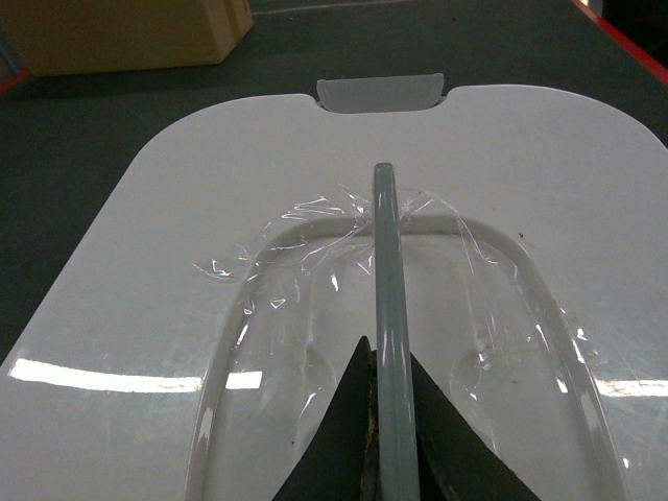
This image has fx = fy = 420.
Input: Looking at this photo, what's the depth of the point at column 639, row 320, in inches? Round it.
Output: Estimated at 5 inches.
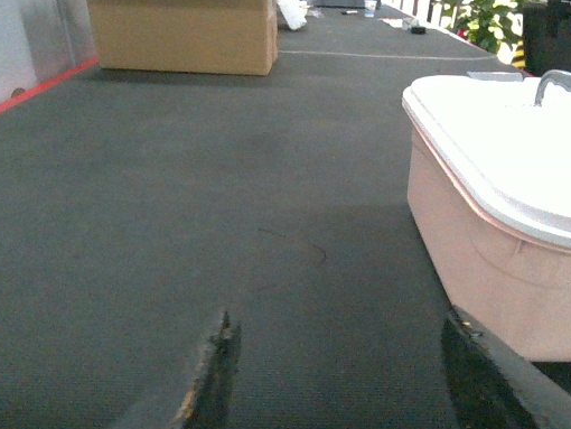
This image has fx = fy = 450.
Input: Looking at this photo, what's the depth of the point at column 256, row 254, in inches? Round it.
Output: Estimated at 19 inches.
